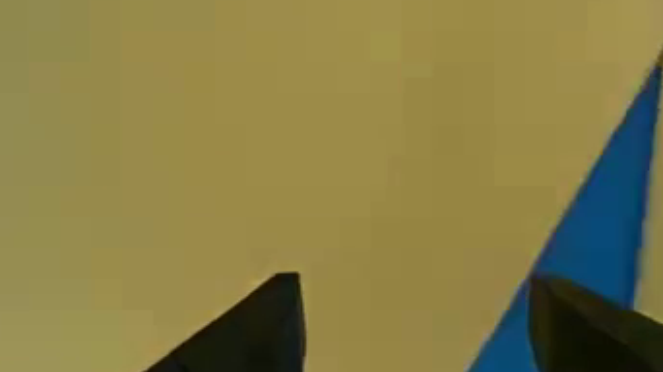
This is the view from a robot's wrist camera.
The gripper should point straight at the yellow sheet near (200, 68). How far must it move in each in-plane direction, in millimetres? Reply in plain English. Approximately 61 millimeters left and 25 millimeters up.
What's the depth to the yellow sheet near (200, 68), in millimetres? Reply in plain English. Maybe 188 millimeters.
